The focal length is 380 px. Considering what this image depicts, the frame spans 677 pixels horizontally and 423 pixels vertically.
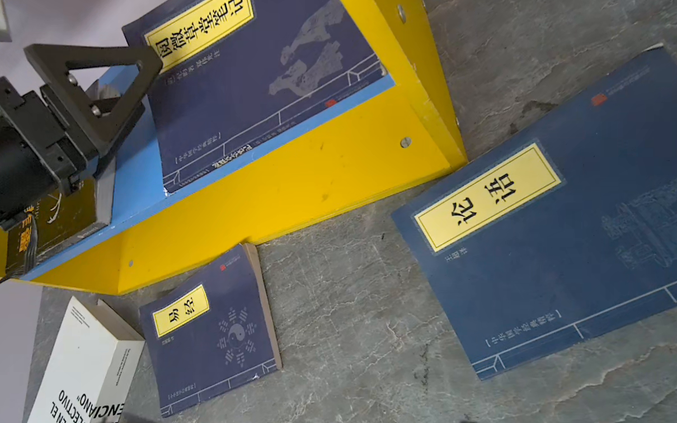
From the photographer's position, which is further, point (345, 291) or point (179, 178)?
point (345, 291)

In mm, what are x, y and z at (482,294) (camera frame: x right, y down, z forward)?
(100, 57, 287)

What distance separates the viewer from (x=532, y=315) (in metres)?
0.272

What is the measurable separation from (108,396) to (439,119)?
49.5cm

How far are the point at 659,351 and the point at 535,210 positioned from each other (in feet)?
0.329

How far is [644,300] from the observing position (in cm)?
25.1

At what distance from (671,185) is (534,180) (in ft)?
0.225

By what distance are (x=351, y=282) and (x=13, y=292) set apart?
2.429 feet

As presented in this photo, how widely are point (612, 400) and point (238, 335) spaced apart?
30.5 centimetres

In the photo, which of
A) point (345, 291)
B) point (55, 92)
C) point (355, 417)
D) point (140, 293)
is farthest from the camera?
point (140, 293)

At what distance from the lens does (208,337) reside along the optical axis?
40.7 cm

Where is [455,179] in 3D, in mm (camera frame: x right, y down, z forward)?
(84, -22, 298)

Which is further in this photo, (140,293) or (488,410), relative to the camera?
(140,293)

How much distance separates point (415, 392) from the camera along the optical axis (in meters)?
0.301

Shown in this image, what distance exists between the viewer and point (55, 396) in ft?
1.574

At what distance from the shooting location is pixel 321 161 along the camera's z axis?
39.3 centimetres

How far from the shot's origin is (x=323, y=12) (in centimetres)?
23.7

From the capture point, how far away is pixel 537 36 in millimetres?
335

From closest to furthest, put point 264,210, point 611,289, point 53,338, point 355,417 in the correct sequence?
point 611,289, point 355,417, point 264,210, point 53,338

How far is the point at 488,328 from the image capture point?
0.281 m

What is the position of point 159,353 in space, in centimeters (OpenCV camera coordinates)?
(-22.3, 16.6, 43.6)

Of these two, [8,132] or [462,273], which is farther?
[462,273]

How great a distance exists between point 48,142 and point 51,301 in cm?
61.7
